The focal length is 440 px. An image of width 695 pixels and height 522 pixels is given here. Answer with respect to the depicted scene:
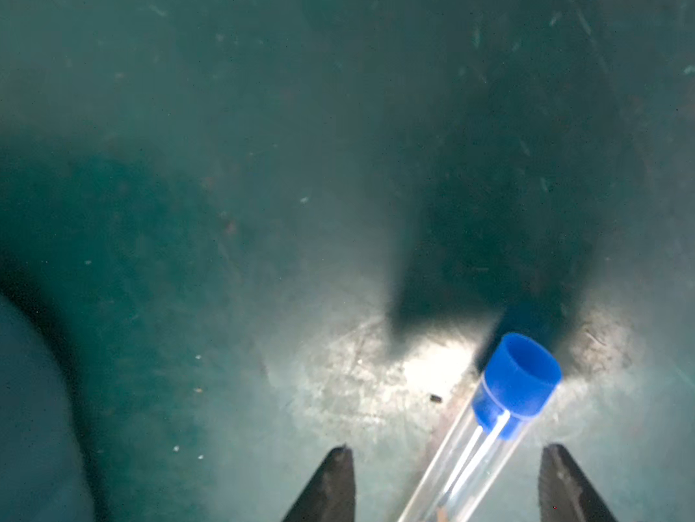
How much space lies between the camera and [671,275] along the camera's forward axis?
8.9 centimetres

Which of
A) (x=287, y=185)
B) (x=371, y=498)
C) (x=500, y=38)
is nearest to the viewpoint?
(x=500, y=38)

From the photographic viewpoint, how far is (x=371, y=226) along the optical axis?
0.107m

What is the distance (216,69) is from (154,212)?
3.9 cm

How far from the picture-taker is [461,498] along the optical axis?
0.412 feet

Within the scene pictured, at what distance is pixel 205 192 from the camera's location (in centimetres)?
11.7

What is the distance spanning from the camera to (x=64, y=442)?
5.40 inches

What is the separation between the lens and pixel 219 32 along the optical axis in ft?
0.337

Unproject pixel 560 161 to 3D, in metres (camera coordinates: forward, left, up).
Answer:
(0.088, -0.047, 0.020)

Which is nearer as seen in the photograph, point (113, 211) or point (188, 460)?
point (113, 211)

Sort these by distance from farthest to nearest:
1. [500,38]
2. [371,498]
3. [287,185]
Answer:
1. [371,498]
2. [287,185]
3. [500,38]

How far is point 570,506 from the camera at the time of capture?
0.073 metres

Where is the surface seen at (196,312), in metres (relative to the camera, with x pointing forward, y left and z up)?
(0.130, 0.039, -0.012)

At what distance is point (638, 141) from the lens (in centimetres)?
8.2

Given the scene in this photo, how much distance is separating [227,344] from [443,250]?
0.066 meters

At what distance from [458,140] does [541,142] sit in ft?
0.060

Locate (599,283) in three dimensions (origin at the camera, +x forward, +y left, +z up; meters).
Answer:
(0.095, -0.060, -0.005)

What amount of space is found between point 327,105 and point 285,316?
0.173ft

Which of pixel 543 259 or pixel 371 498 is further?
pixel 371 498

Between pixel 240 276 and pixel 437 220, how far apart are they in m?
0.054

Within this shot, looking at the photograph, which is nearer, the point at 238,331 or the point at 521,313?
the point at 521,313

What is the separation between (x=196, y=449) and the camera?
0.485 feet
